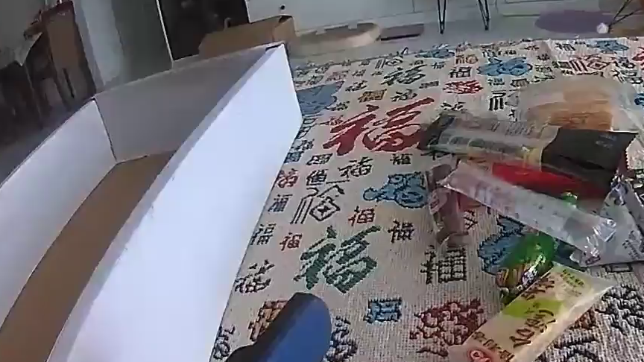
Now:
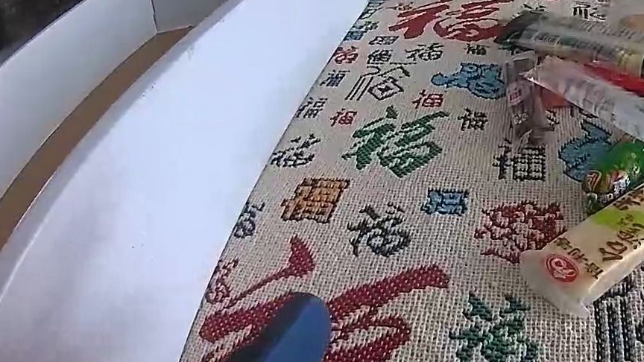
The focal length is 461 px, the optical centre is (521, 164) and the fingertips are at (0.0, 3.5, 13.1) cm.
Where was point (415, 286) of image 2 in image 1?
out of view
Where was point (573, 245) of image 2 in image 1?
[488, 337]
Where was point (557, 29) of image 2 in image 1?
[467, 132]
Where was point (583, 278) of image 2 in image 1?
out of view
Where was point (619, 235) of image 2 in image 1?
[526, 323]
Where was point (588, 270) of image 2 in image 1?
[501, 357]
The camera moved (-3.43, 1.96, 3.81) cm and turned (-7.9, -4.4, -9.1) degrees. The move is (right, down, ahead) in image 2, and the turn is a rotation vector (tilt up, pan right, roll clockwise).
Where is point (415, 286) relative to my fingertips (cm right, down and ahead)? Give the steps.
Same point in image 1: out of view, so can't triangulate
Depth by eye ≈ 19.9 cm
Right of the camera ≈ -4.8 cm
Down from the camera ≈ 5.5 cm
From the fingertips = (right, down, depth) − fingertips = (-4.8, 5.5, 19.9) − (0.0, 3.5, 13.1) = (-4.8, 2.0, 6.8) cm
Between the fingers? no
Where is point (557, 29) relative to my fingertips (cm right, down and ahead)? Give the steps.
Same point in image 1: (467, 132)
Lens distortion: small
With the camera's turn undone = (467, 132) rotated by (7.9, 4.4, 9.1) degrees = (513, 62)
Parallax in x = 513 − 557 = -44 px
Pixels from centre = 513 − 521 = -8 px
Depth = (focal length × move right − pixels from centre × move ahead) / parallax = (461 × (-3.43) − (-8) × 3.81) / (-44) = (-1581.23 − (-30.48)) / (-44) = -1550.75 / (-44) = 35.2 cm
Right of the camera ≈ 2.8 cm
Down from the camera ≈ -10.7 cm
From the fingertips = (right, down, depth) − fingertips = (2.8, -10.7, 35.2) − (0.0, 3.5, 13.1) = (2.8, -14.2, 22.1) cm
Between the fingers? no
